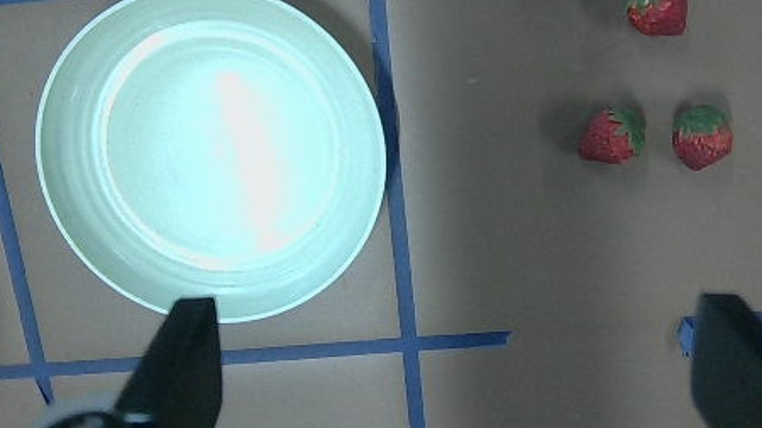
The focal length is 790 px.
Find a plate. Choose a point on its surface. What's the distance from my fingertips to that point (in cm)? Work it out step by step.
Where the fingertips would meet: pixel (454, 319), depth ≈ 15.9 cm
Plate: pixel (209, 139), depth ≈ 45.5 cm
Ahead = object depth - fingertip depth = 45.5 - 15.9 = 29.6 cm
Right of the fingertips ≈ -12.0 cm
Down from the fingertips ≈ -3.2 cm
Straight-line distance = sqrt(ahead^2 + right^2 + down^2) = sqrt(29.6^2 + (-12.0)^2 + (-3.2)^2) = 32.1 cm
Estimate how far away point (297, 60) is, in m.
0.44
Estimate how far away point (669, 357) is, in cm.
48.9
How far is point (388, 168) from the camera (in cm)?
46.2
